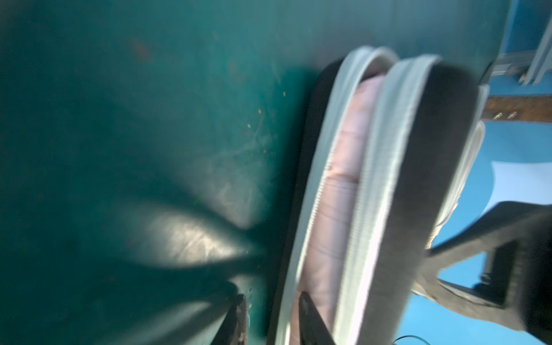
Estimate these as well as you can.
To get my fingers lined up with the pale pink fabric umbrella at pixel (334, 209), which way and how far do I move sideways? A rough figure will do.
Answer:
Looks like 0.03 meters to the right.
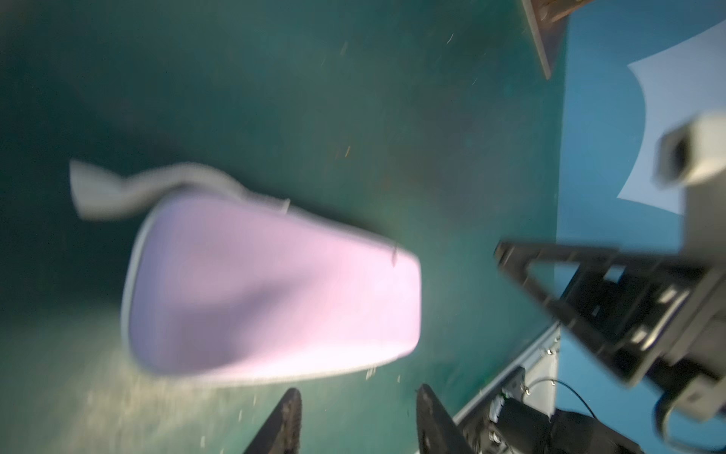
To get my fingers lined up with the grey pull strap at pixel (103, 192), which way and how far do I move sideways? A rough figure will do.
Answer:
Looks like 0.12 meters to the left.
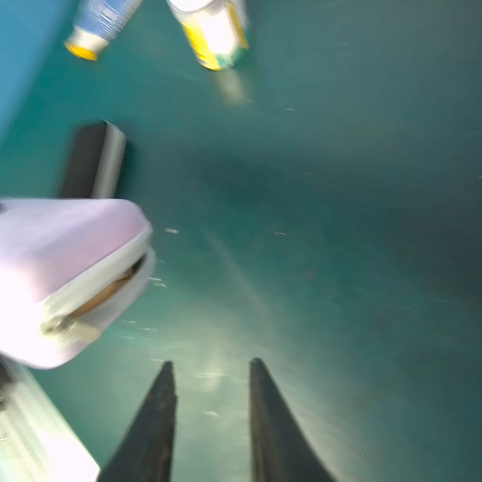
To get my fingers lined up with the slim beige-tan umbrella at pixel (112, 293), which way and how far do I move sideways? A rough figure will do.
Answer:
Looks like 0.04 meters to the left.
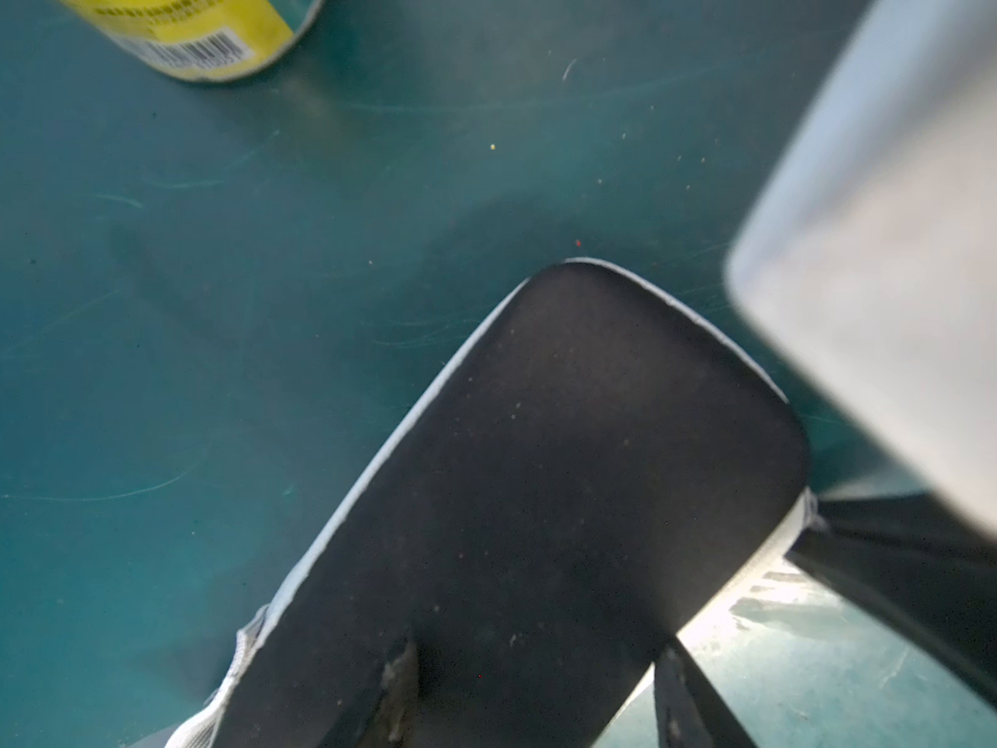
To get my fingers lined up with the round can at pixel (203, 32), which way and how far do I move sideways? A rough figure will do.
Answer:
Looks like 0.07 meters to the left.
